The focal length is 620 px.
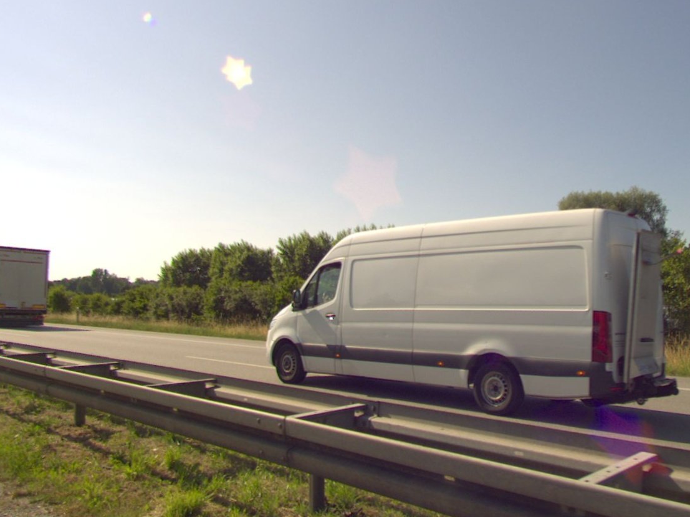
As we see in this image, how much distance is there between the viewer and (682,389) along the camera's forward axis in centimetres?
602

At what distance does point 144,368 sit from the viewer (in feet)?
44.7

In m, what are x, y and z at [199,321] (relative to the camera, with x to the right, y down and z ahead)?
(-10.33, 4.40, 46.01)

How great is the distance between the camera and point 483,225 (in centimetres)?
824

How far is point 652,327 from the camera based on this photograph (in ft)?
20.7

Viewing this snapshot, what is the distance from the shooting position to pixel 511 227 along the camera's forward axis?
311 inches

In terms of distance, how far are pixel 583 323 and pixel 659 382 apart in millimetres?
1018

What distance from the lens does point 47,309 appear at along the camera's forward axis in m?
32.3

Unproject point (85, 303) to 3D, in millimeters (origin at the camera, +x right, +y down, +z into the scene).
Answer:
(-25577, 4376, 65102)

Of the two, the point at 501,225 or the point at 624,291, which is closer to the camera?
the point at 624,291

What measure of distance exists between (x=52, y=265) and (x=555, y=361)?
30501 mm

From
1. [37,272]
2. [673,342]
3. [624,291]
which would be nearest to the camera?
[673,342]

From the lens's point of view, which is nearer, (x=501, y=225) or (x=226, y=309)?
(x=501, y=225)

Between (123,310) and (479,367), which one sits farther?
(123,310)

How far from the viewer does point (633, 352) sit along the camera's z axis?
252 inches

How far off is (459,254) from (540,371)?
195cm

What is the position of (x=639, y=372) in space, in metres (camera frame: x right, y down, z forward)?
(3.15, 1.18, 6.31)

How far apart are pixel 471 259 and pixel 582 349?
1996mm

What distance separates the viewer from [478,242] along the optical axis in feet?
26.9

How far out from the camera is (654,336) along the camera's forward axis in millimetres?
6245

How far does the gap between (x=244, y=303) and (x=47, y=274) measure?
48.6 feet

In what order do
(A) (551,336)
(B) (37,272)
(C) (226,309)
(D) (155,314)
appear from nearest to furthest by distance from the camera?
(A) (551,336) < (B) (37,272) < (C) (226,309) < (D) (155,314)

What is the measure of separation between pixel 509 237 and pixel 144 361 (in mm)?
10664
